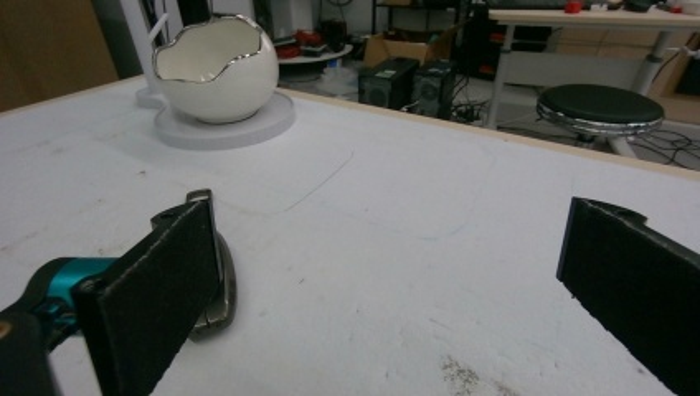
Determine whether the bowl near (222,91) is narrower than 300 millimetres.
Yes
